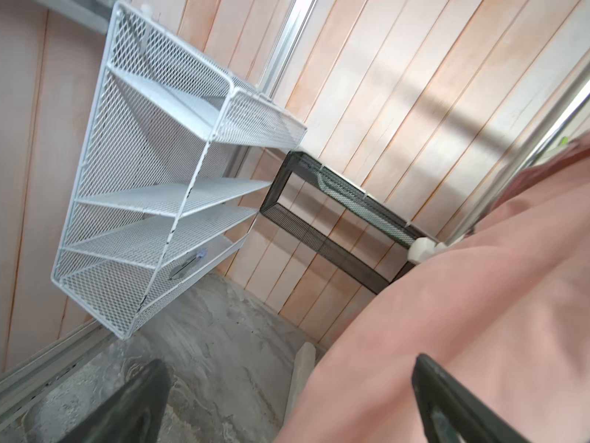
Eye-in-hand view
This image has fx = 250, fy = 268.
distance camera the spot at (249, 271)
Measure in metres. 0.679
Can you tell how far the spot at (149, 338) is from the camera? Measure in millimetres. 441
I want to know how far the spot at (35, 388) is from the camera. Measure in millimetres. 313
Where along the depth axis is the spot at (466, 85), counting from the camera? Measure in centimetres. 50.2
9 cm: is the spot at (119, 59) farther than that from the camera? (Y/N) Y.
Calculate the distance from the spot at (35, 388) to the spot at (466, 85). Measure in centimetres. 84.0
